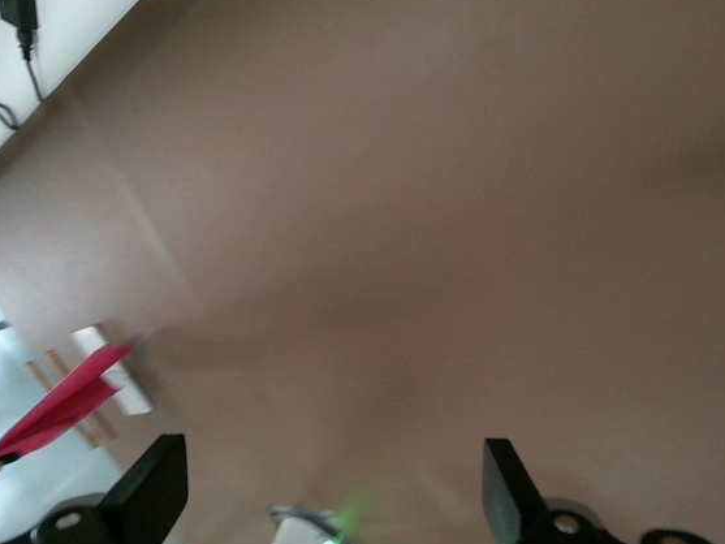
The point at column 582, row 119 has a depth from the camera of 0.475 m.
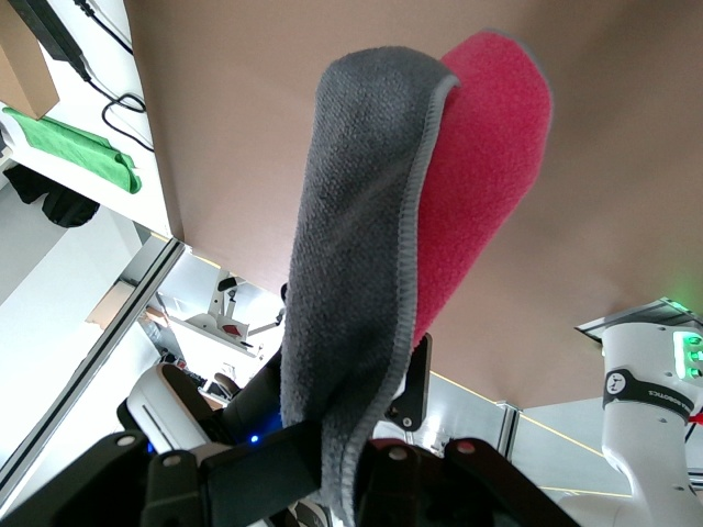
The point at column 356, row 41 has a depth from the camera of 0.511 m.
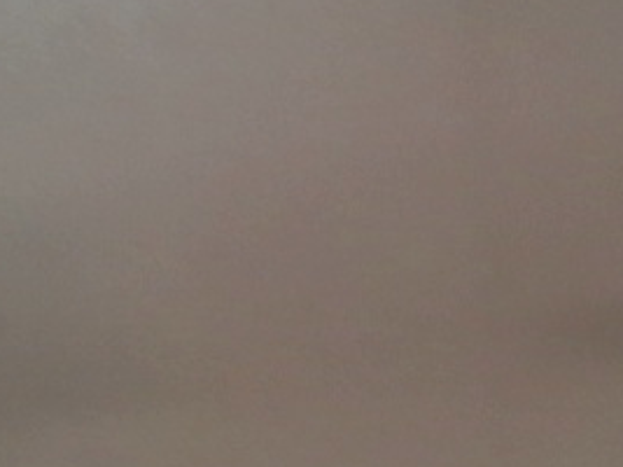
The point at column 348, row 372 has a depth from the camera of 0.550 m.
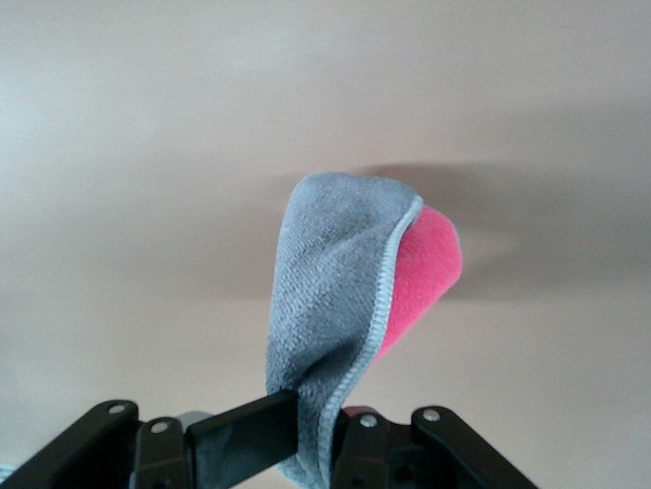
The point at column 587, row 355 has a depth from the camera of 0.378 m.
